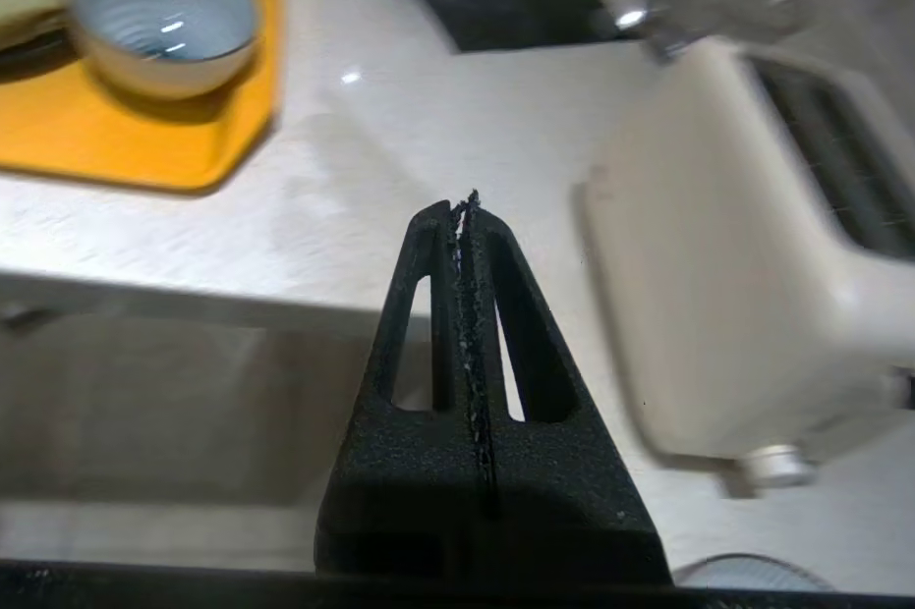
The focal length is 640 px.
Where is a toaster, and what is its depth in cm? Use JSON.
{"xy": [809, 288], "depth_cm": 28.5}
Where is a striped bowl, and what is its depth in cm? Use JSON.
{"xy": [162, 11], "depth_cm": 44.0}
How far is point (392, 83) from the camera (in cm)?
51.7
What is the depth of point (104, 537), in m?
1.00
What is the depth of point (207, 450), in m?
1.13
